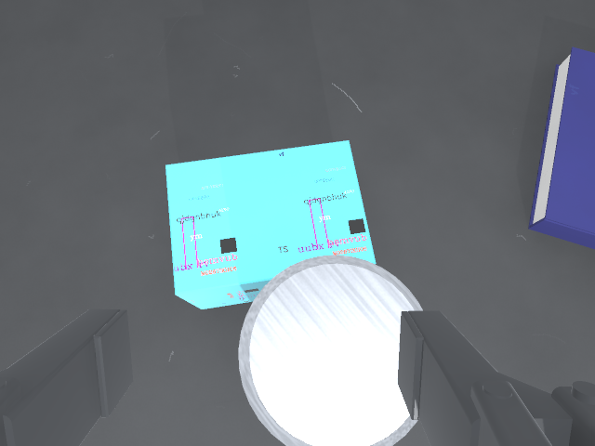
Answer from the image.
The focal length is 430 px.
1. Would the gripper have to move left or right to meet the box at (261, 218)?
Left.
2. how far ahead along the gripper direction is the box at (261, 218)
102 mm.
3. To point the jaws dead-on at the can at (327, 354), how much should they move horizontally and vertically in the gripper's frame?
18 mm right, then 14 mm down.
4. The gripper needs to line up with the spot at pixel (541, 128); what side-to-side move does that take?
181 mm right.
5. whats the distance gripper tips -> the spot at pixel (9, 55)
326 mm.
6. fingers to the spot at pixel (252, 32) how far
278 mm.
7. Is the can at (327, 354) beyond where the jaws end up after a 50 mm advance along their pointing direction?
No.
